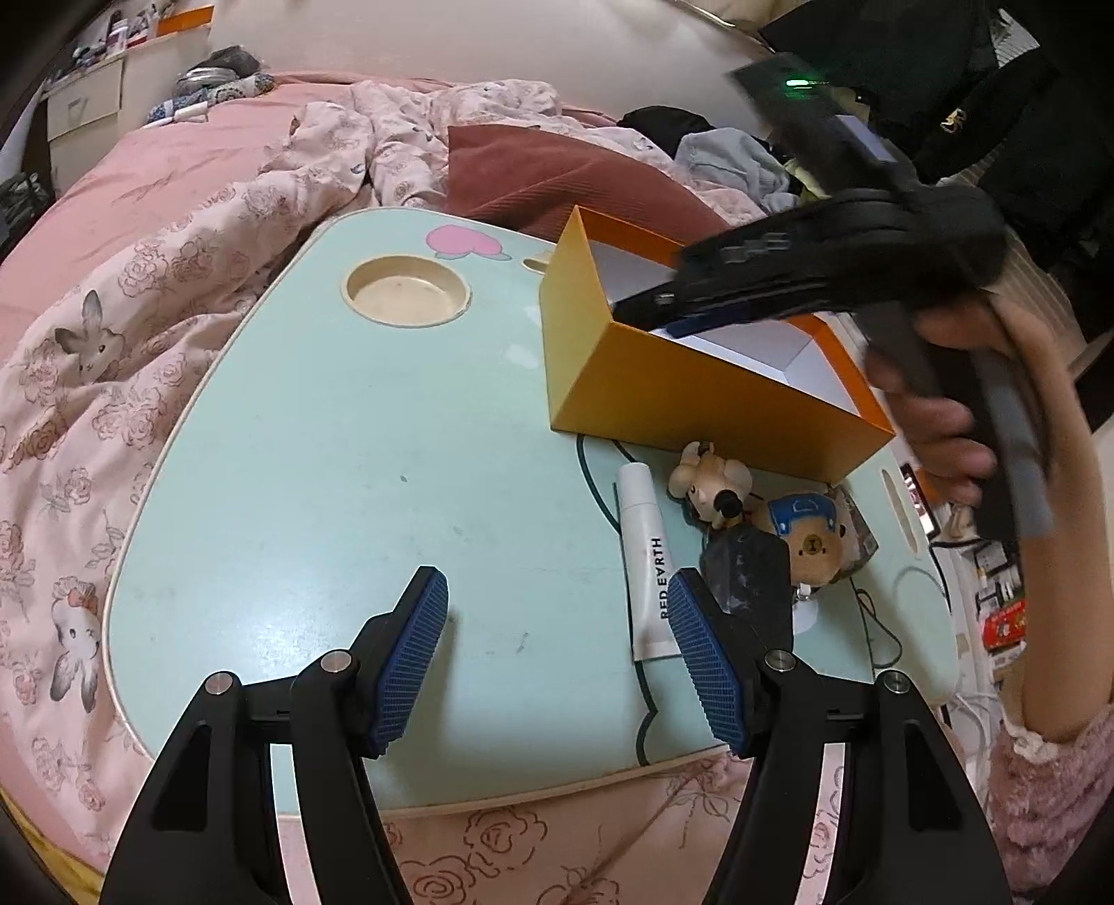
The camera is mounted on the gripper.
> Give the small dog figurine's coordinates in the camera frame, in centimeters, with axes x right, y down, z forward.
(7.1, 0.7, 18.4)
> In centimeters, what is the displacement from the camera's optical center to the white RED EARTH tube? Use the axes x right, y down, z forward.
(3.8, 3.8, 16.1)
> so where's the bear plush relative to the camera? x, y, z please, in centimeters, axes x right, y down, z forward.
(12.7, 3.5, 18.4)
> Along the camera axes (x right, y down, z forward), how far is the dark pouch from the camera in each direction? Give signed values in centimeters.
(7.7, 4.3, 15.3)
